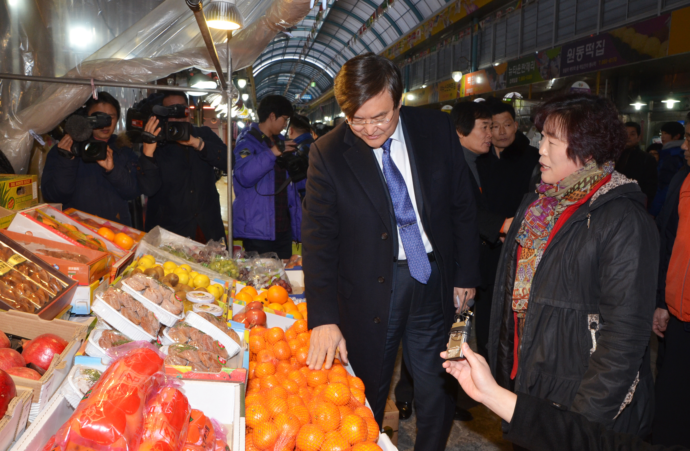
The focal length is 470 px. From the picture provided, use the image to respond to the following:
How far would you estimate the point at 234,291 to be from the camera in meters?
2.85

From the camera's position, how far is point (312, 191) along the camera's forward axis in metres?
1.95

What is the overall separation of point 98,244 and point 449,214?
1.84m

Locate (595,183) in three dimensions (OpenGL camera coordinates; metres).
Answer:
(0.84, 0.14, -1.59)

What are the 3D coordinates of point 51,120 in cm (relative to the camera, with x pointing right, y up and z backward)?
(-193, 69, -309)

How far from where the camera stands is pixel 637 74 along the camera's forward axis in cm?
724

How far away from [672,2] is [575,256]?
6.61 m

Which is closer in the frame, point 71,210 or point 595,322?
point 595,322

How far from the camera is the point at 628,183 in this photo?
1.54 m

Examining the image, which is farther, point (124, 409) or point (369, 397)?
point (369, 397)

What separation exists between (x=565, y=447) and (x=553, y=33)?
361 inches

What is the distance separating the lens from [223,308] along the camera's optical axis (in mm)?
2182

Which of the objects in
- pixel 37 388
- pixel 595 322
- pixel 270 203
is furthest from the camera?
pixel 270 203

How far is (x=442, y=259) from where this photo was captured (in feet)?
6.51

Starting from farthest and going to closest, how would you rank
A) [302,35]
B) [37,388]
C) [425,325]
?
1. [302,35]
2. [425,325]
3. [37,388]

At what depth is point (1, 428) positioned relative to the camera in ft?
3.45

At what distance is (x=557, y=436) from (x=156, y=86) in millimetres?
2751

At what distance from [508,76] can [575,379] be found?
9.39 meters

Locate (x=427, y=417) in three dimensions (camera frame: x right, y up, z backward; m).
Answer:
(0.38, -0.88, -2.16)

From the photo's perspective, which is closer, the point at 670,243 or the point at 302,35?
the point at 670,243

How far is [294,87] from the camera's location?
145 ft

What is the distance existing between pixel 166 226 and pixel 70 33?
177 centimetres

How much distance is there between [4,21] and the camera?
3.42 meters
